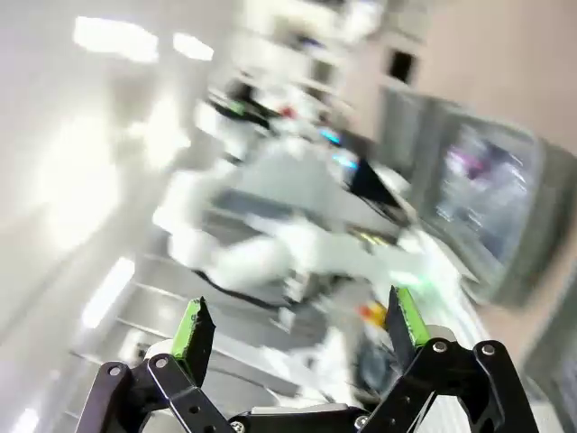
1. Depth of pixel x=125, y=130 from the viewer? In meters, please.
Approx. 2.51m.
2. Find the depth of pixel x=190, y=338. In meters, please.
Approx. 0.11m.
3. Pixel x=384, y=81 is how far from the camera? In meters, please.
Approx. 1.77m.
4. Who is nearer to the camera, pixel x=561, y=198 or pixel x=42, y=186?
Pixel x=561, y=198.
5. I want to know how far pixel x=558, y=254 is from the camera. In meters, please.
Approx. 0.32m.
